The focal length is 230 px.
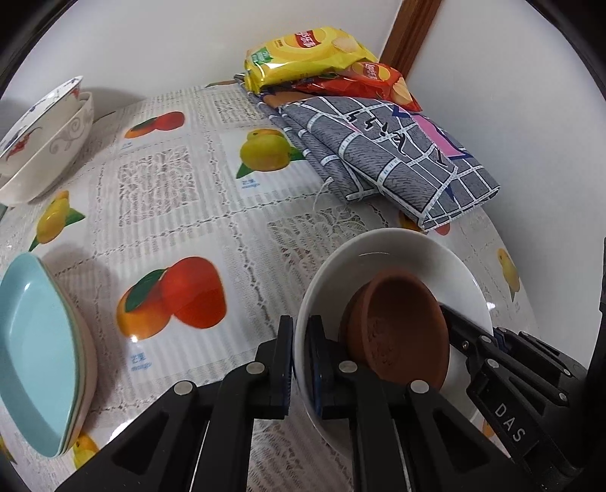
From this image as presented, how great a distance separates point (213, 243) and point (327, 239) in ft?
0.291

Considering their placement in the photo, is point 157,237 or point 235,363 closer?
point 235,363

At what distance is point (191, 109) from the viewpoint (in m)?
0.241

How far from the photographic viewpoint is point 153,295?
139 millimetres

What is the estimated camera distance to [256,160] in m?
0.211

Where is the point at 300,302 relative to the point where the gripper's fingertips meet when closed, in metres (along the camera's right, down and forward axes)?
(0.001, -0.008, 0.029)

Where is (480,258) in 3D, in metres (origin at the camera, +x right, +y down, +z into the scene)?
(0.217, -0.006, 0.217)

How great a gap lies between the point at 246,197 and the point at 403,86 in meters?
0.314

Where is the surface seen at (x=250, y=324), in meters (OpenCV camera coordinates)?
(-0.032, 0.040, 0.147)

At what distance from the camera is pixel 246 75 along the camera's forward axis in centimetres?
23.5

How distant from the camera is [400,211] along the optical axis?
206 millimetres

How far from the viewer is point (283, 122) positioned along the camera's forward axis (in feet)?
0.766

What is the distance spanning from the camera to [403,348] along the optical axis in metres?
0.121

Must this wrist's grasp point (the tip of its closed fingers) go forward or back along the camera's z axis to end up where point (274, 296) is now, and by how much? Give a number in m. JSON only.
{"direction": "forward", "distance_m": 0.028}

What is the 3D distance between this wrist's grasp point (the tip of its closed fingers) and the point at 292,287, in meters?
0.038

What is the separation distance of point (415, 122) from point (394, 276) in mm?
254

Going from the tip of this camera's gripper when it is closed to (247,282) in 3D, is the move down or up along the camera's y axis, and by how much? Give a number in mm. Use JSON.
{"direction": "up", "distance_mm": 21}

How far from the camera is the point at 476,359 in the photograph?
0.089 metres

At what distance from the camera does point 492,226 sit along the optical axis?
25.5 centimetres

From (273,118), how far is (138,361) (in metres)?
0.281

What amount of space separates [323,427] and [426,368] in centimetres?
7.2

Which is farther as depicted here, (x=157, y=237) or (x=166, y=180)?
(x=166, y=180)

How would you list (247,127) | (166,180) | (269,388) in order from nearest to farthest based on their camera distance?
(269,388) < (166,180) < (247,127)

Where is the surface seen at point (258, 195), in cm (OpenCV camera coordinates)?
(-3.5, -5.9, 19.4)

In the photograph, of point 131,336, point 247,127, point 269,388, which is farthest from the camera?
point 247,127

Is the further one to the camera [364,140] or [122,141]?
[122,141]

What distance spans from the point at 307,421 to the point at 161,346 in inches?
4.23
